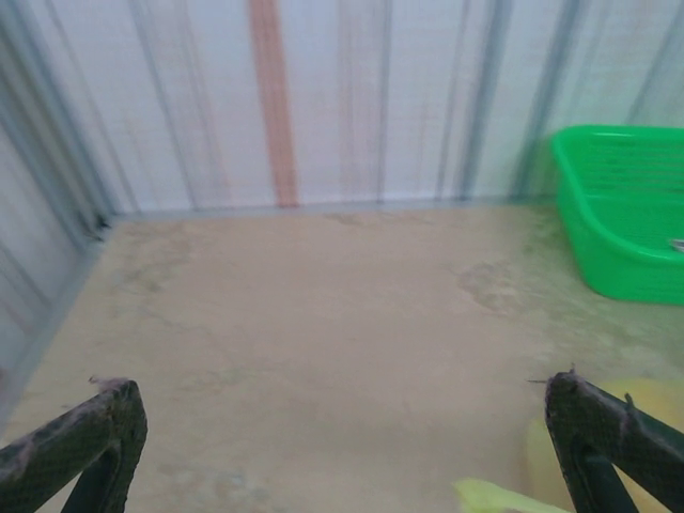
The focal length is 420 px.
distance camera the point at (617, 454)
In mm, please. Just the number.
71
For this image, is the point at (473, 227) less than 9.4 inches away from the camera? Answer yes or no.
no
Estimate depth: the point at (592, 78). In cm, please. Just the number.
52
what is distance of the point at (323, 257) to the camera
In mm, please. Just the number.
524
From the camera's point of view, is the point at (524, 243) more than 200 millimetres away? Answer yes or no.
yes
